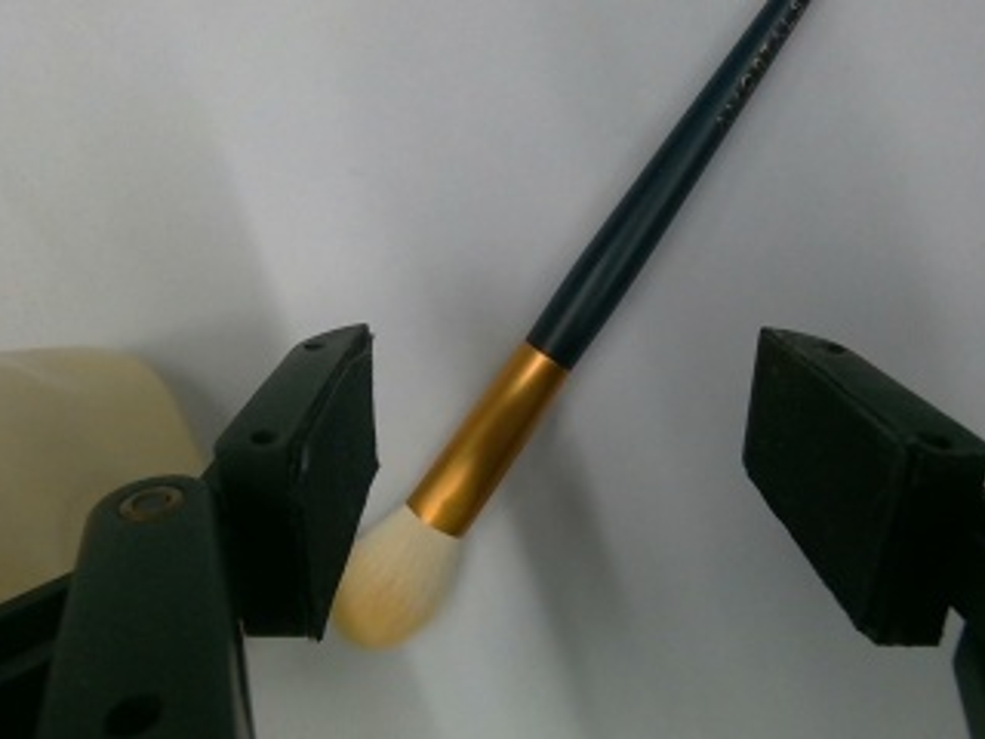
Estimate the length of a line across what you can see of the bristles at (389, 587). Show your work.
Physical size ≈ 3.0 cm
Opposite edges: (356, 641), (427, 528)
Size in the image = √((427 - 356)² + (641 - 528)²) = 133 px
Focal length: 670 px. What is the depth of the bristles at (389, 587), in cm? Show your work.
Distance = focal length · physical size / size in the image = 670 · 3.0 / 133 = 15.1 cm
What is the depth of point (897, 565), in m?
0.07
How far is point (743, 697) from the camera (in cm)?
16.1
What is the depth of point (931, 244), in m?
0.14
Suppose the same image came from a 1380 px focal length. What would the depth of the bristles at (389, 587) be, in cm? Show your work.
Distance = focal length · physical size / size in the image = 1380 · 3.0 / 133 = 31.1 cm
